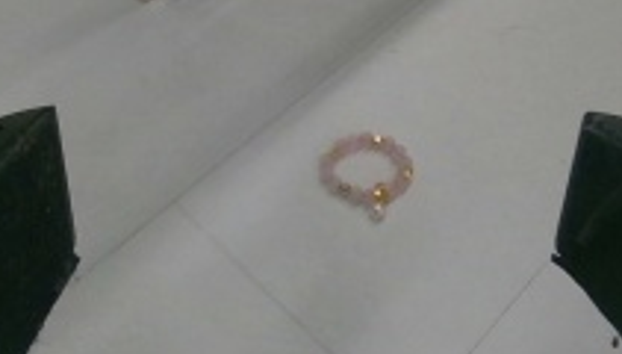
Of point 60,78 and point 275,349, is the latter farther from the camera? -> No
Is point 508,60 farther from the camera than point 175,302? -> Yes
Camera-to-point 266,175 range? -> Around 199 mm
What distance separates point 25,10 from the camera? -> Around 227 mm
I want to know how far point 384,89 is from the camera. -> Around 219 mm
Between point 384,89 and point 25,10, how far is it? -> Around 132 mm
